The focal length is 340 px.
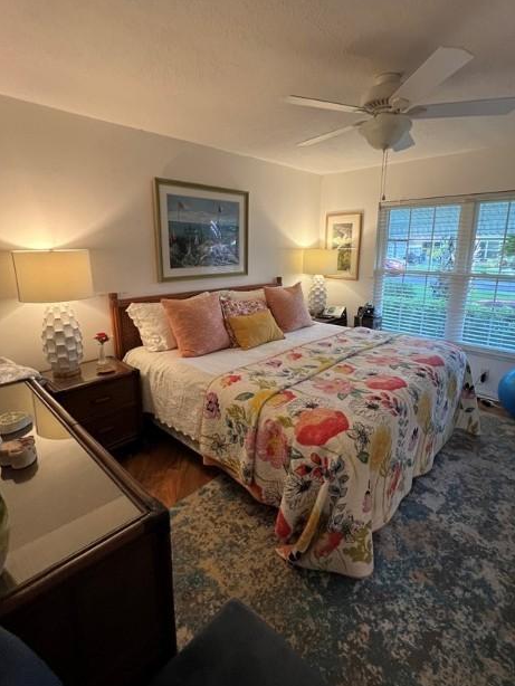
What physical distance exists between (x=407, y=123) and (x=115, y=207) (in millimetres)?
2060

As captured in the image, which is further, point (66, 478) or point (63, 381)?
point (63, 381)

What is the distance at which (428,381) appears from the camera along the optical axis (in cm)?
212

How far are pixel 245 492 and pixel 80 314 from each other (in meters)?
1.73

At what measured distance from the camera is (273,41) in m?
1.42

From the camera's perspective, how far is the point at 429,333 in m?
3.63

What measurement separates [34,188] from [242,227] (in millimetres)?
1794

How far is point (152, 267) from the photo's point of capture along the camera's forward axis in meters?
2.87

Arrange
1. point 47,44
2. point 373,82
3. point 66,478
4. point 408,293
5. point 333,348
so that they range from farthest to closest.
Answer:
point 408,293 > point 333,348 > point 373,82 > point 47,44 > point 66,478

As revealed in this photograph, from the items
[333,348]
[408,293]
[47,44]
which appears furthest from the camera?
[408,293]

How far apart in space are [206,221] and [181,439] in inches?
74.8

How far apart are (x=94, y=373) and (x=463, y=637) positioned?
2376 millimetres

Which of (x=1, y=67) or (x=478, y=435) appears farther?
(x=478, y=435)

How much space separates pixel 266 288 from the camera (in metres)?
3.34

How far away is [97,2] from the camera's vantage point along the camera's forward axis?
1.19m

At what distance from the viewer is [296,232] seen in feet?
13.2

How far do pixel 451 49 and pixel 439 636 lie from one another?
2224 millimetres

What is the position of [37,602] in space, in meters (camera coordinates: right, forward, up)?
(-0.43, 0.72, -0.51)

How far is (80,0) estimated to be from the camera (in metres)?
1.18

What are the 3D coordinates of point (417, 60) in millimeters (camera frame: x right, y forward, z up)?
(785, 1540, 1385)

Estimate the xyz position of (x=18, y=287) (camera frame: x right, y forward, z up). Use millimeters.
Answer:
(-1410, 2029, 338)

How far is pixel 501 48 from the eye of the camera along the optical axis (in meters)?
1.43

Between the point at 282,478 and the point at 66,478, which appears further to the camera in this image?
the point at 282,478
